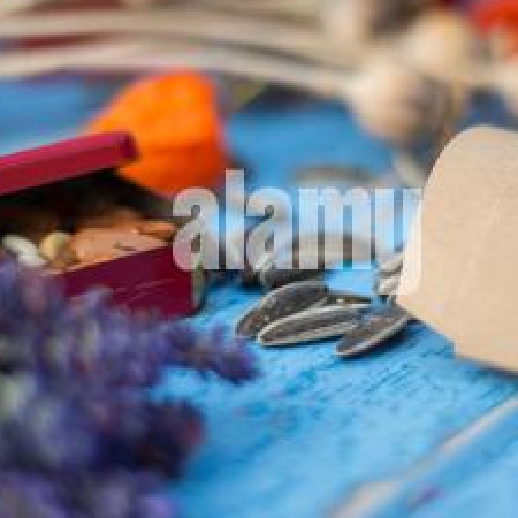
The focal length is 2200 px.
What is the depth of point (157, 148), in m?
0.430
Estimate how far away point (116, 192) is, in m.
0.391
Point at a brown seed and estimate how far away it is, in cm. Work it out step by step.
Pixel: (111, 245)
Opposite edges: (70, 247), (164, 242)
Apparent size = √((164 − 70)² + (247 − 242)²) = 94 px
Physical size ≈ 1.6 cm
Distance = focal length × physical size ÷ apparent size = 2200 × 1.6 ÷ 94 = 37.4 cm
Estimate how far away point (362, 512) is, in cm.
33.0
